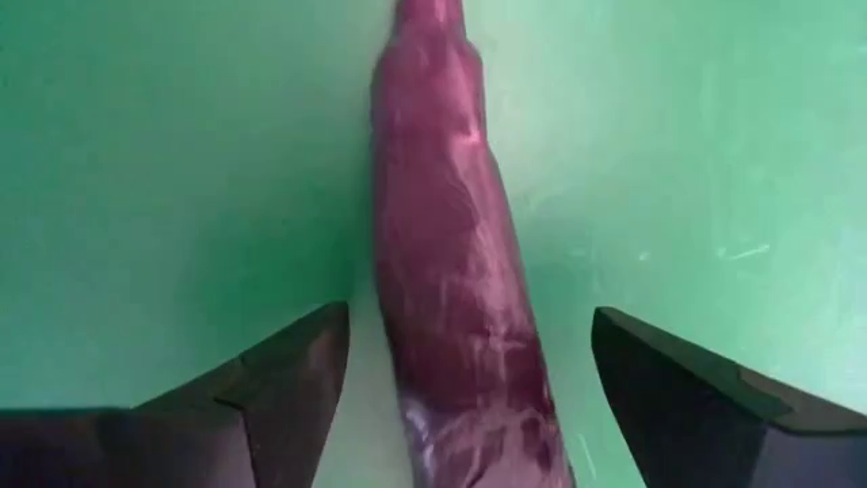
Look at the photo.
- To center the long dark purple eggplant at (454, 271) on the gripper's axis, what sideways and vertical motion is required? Use centimetres. Leave out the unit. Positive means right and up.
= -0.7, 1.9
- Let me know the depth of the long dark purple eggplant at (454, 271). Use centimetres. Leave out the unit.
= 9.0
